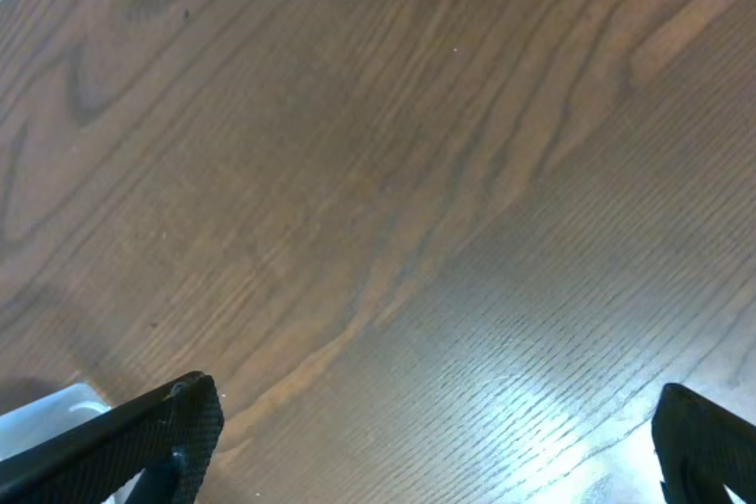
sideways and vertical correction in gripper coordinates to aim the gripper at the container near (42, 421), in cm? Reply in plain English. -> Aligning the claw with the container near (42, 421) in the tool frame takes 30.2 cm left and 19.5 cm down.
